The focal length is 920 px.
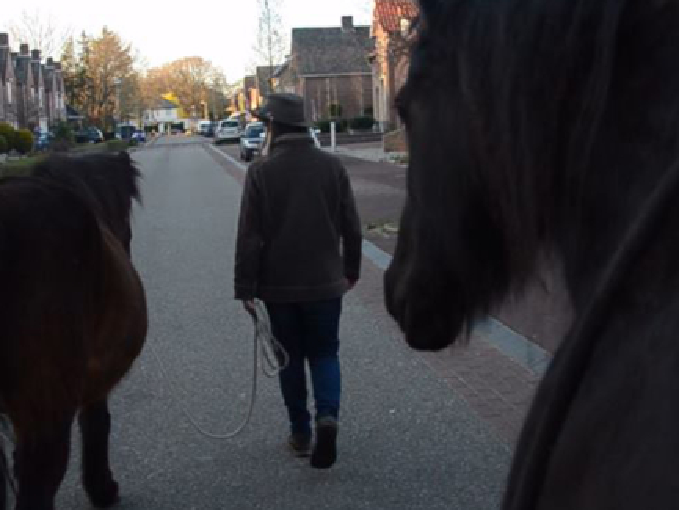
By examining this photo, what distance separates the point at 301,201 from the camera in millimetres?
5207

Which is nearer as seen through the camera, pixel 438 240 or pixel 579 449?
pixel 579 449

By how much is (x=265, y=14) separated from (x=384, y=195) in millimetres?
34773

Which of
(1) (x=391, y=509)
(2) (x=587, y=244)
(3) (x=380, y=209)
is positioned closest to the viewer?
(2) (x=587, y=244)

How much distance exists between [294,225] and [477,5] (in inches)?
147

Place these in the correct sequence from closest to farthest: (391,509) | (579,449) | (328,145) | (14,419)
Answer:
(579,449) < (14,419) < (391,509) < (328,145)

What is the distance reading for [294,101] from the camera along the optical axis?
207 inches

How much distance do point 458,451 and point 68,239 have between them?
109 inches

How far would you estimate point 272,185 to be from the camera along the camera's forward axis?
520 cm

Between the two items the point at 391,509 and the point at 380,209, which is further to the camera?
the point at 380,209

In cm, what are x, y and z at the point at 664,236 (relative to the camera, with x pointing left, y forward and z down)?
(-41, 119, -2)

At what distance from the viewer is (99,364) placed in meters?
4.17

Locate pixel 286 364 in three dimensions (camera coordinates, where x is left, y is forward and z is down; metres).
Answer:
(0.31, 5.40, 0.64)

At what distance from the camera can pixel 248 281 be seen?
17.1 feet

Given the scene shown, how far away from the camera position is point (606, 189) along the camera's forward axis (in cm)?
138

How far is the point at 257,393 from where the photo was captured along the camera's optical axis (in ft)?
22.6

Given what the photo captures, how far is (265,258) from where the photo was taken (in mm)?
5253

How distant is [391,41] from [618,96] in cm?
78

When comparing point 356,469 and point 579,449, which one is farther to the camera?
point 356,469

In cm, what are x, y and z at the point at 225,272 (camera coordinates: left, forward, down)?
(156, 1255, 23)

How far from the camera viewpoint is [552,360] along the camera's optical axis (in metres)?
1.36

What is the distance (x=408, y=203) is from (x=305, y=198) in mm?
3515

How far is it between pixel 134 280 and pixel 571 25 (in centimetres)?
350
